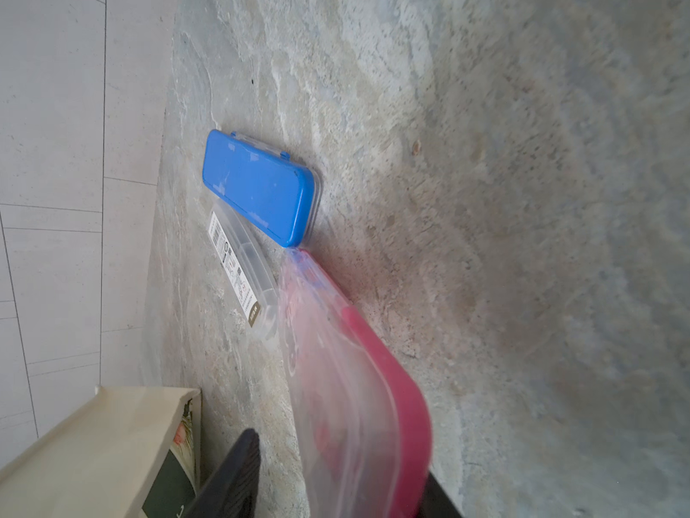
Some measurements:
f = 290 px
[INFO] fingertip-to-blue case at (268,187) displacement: Left: 4 cm, then up: 5 cm, then forward: 14 cm.
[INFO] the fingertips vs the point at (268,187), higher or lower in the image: Lower.
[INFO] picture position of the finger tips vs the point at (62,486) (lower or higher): Higher.
